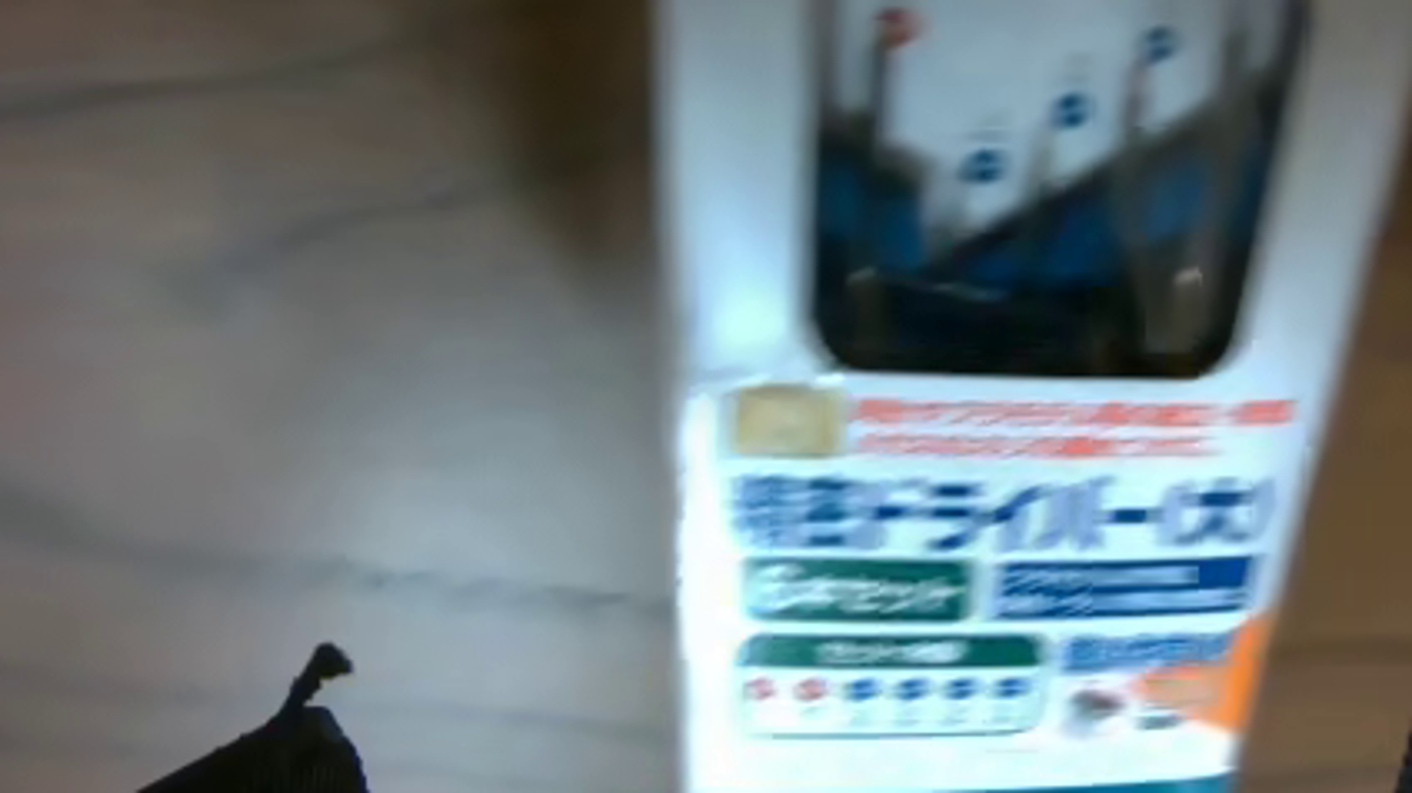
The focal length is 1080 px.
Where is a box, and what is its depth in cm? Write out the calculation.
Pixel: (1047, 24)
Edges: (677, 318), (1353, 318)
Size in the image = 1353 - 677 = 676 px
Physical size ≈ 7.4 cm
Depth = focal length × physical size / size in the image = 1080 × 7.4 / 676 = 11.8 cm
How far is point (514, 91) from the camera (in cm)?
12.2
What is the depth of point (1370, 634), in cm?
17.0
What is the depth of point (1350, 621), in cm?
16.8
